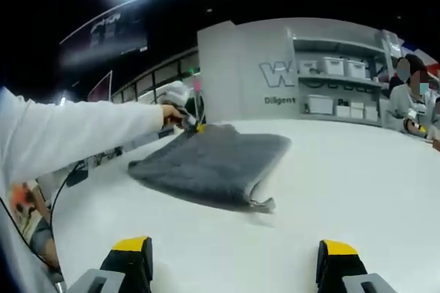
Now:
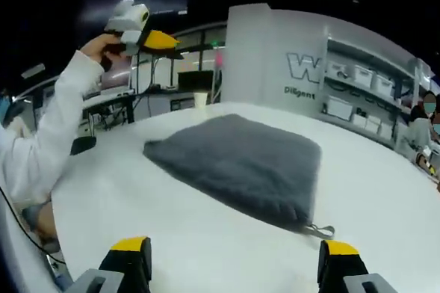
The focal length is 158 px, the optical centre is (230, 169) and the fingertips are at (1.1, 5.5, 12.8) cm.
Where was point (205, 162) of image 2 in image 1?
[174, 169]
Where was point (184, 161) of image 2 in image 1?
[158, 172]
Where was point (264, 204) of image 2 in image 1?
[216, 191]
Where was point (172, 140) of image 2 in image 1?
[151, 158]
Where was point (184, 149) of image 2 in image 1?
[159, 163]
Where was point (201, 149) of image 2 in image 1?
[172, 160]
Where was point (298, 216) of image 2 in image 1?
[237, 194]
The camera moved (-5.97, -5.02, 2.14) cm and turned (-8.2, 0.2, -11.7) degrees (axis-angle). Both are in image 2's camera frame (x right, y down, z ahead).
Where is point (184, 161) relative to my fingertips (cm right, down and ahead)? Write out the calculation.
Same point in image 1: (158, 172)
Lens distortion: small
Corrected for the turn = (158, 172) rotated by (8.2, -0.2, 11.7) degrees = (160, 134)
Shift in y = 134 - 161 = -27 px
Pixels from centre = 134 - 169 = -35 px
Depth = (focal length · move down - pixels from centre · move ahead) / shift = (158 · (-5.02) - (-35) · 2.14) / (-27) = (-793.16 - (-74.9)) / (-27) = -718.26 / (-27) = 26.6 cm
Right of the camera ≈ -8.1 cm
Down from the camera ≈ -1.3 cm
From the fingertips = (right, down, depth) - fingertips = (-8.1, -1.3, 26.6) - (1.1, 5.5, 12.8) = (-9.2, -6.8, 13.8) cm
Between the fingers? no
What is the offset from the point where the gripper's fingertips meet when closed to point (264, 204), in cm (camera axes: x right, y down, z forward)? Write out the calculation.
Same point in image 1: (216, 191)
Lens distortion: small
Corrected for the turn = (216, 191) rotated by (8.2, -0.2, 11.7) degrees = (214, 165)
Shift in x = 214 - 264 = -50 px
Pixels from centre = 214 - 230 = -16 px
Depth = (focal length · move right - pixels from centre · move ahead) / shift = (158 · (-5.97) - (-16) · 2.14) / (-50) = (-943.26 - (-34.24)) / (-50) = -909.02 / (-50) = 18.2 cm
Right of the camera ≈ 4.0 cm
Down from the camera ≈ 4.2 cm
From the fingertips = (right, down, depth) - fingertips = (4.0, 4.2, 18.2) - (1.1, 5.5, 12.8) = (2.9, -1.3, 5.4) cm
Between the fingers? no
